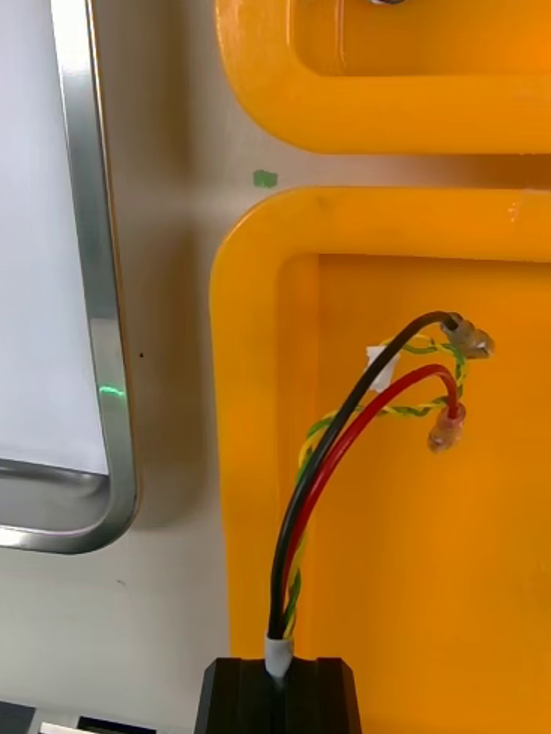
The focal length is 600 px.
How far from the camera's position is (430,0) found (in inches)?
6.76

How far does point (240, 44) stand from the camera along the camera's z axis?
126 millimetres

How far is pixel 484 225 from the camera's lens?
0.129 metres

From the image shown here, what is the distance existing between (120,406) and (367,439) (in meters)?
0.091

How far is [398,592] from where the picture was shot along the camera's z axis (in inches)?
9.65

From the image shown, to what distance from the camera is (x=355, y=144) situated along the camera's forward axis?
0.419 feet

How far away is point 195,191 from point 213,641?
20.4cm

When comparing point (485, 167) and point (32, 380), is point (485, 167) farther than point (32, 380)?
No

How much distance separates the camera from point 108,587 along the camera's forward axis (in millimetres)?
278

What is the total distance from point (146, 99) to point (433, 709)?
279 mm

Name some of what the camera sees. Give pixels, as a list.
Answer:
- cable (368,419)

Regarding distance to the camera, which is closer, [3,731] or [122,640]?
[122,640]

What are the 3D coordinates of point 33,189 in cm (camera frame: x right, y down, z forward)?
(-8.5, -6.3, 21.2)

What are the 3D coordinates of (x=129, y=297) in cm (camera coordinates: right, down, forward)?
(-5.4, -2.6, 22.4)

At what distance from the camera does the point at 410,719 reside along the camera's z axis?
0.881 ft

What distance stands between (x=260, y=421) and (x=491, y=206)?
7.5cm

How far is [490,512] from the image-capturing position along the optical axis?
0.224 m

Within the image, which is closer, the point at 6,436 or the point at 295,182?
the point at 295,182
